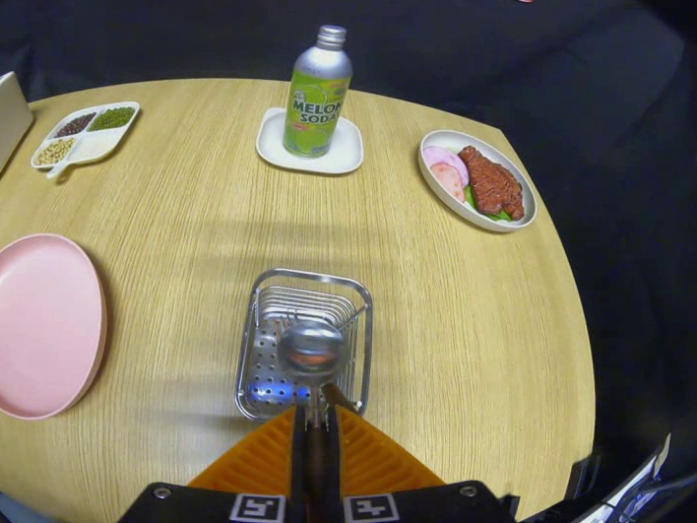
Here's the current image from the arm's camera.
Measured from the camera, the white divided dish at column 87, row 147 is 330 millimetres away.
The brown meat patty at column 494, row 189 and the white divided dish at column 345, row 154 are 211 millimetres apart.
